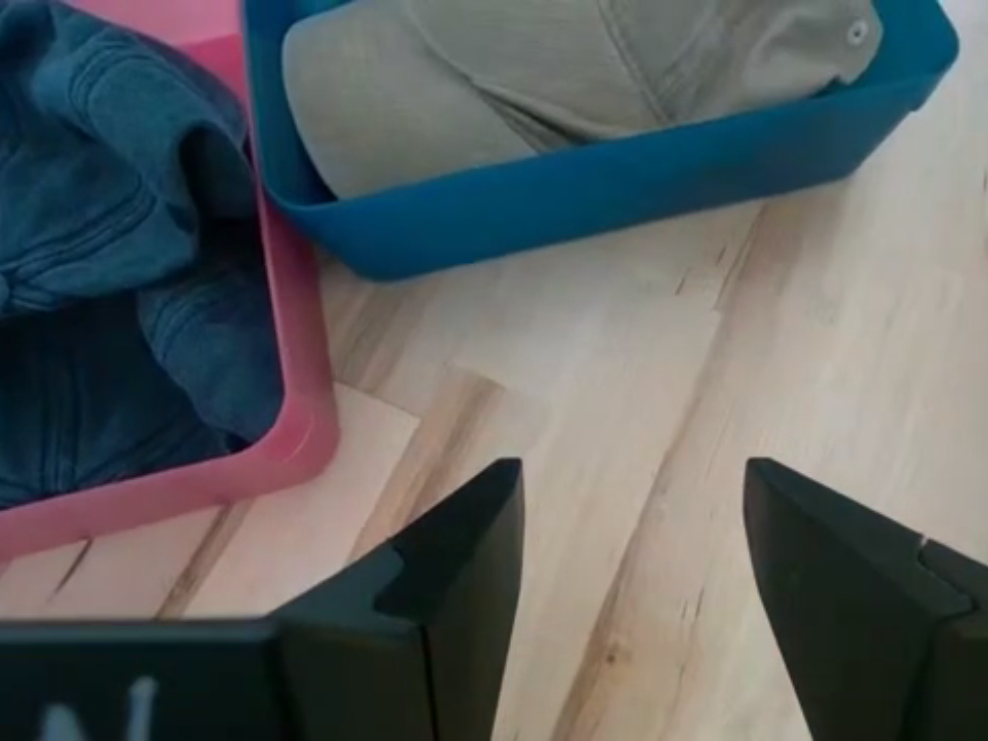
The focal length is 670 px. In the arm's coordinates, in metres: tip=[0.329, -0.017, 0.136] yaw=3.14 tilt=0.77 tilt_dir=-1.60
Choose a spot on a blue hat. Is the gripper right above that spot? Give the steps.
Blue hat: at (56, 227)
Where the gripper would land: (600, 591)
Offset right in the image ≈ -0.188 m
Offset up in the image ≈ 0.114 m
Image right, in the arm's axes = (cos(yaw), sin(yaw)) = (cos(3.14), sin(3.14)) = (-1.000, 0.002)
Image up, in the arm's axes = (-sin(yaw), cos(yaw)) = (-0.002, -1.000)
Move = offset right · image right + offset up · image up = -0.188 · (-1.000, 0.002) + 0.114 · (-0.002, -1.000) = (0.188, -0.114) m
Goal = tip + move = (0.329, -0.017) + (0.188, -0.114) = (0.517, -0.131) m
Length of the move = √(0.188² + (-0.114)²) = 0.220 m
Lined up (within 0.02 m)? 0.220 ≥ 0.02, so no
